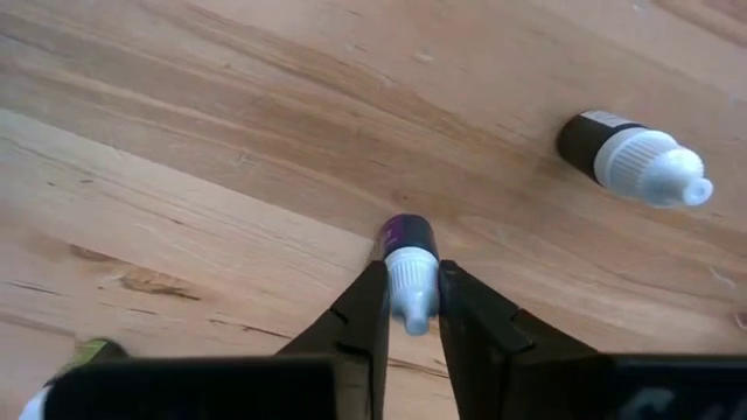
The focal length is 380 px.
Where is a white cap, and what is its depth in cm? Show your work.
Position in the image: (411, 261)
Endpoints: (412, 247), (412, 335)
Size in pixels = 335 − 247 = 88 px
Real size ≈ 2.4 cm
Distance from the camera = focal length × real size / size in pixels = 380 × 2.4 / 88 = 10.4 cm
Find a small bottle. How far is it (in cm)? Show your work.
Position in the image: (628, 155)
Endpoints: (624, 195), (648, 128)
Size in pixels = √((648 − 624)² + (195 − 128)²) = 71 px
Real size ≈ 1.7 cm
Distance from the camera = focal length × real size / size in pixels = 380 × 1.7 / 71 = 9.1 cm
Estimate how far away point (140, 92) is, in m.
0.120
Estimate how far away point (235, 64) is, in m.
0.115
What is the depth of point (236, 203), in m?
0.134
